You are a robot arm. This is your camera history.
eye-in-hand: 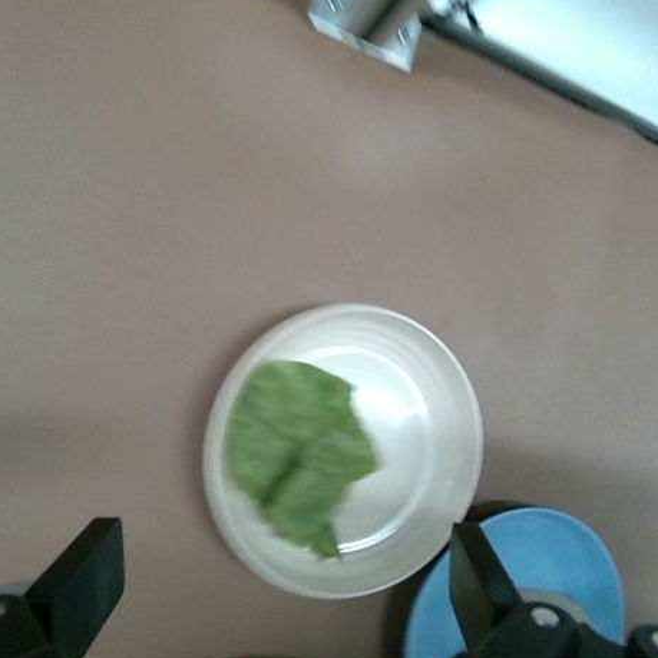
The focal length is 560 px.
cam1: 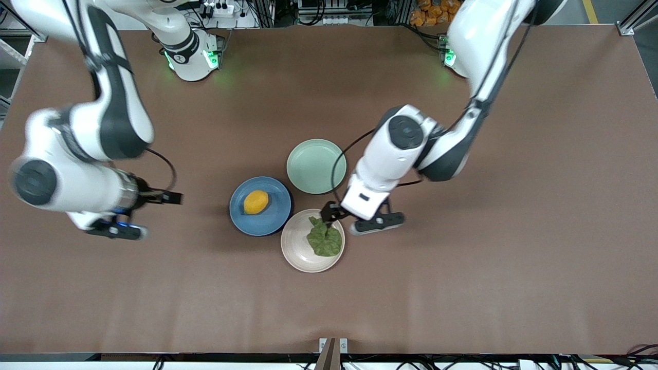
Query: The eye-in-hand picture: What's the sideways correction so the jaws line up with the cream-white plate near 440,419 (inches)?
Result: right by 3.8
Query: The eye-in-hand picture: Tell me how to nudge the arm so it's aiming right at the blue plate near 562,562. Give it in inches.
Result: right by 8.0, then down by 5.6
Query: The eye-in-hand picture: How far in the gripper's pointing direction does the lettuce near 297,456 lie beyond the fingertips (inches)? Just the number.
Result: 7.5
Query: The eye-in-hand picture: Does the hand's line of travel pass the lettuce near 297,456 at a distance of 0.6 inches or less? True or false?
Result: false
